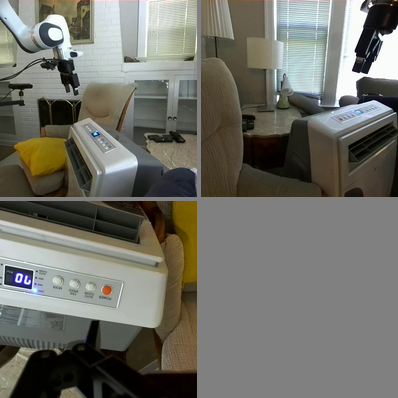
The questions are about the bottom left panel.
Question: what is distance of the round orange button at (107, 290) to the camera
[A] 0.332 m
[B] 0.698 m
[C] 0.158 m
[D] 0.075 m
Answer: A

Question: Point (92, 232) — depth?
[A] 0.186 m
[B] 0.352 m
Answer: B

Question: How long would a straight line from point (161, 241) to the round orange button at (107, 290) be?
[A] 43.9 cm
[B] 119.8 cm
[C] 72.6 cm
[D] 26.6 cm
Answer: D

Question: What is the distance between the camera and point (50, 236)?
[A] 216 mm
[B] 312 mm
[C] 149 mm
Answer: B

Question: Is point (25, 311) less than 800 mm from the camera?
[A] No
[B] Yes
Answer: B

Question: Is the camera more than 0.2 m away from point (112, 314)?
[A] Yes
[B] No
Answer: A

